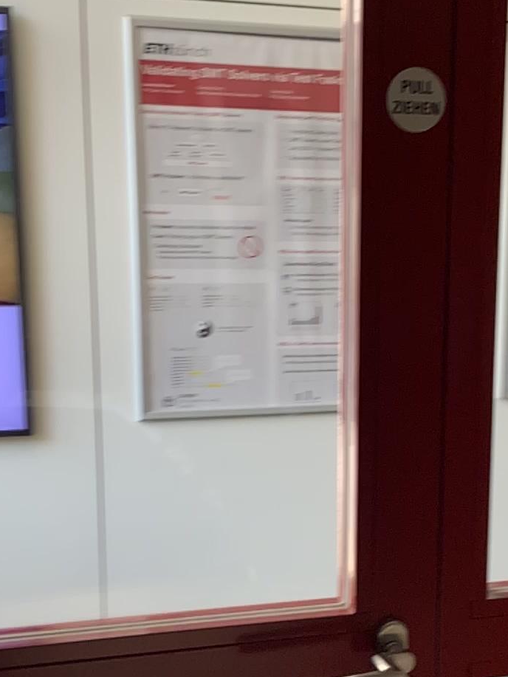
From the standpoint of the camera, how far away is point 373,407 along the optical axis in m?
1.18

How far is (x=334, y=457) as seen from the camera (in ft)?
3.90

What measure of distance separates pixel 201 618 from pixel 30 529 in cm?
271

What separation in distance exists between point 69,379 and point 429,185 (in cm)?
274

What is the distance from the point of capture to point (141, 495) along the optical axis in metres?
3.87

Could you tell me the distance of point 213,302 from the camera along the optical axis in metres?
3.87

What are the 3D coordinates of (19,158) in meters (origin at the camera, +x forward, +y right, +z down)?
(3.69, -0.69, -0.53)

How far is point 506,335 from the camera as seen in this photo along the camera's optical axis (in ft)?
13.6

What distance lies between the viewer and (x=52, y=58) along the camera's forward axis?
369 centimetres

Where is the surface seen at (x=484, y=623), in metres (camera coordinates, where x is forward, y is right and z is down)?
(1.23, 0.25, 0.30)

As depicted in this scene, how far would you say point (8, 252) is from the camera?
3.71 meters

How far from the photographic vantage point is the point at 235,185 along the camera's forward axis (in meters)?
3.85

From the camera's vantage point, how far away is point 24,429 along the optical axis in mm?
3776

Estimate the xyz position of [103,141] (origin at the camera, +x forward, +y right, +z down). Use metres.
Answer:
(3.73, -0.45, -0.59)
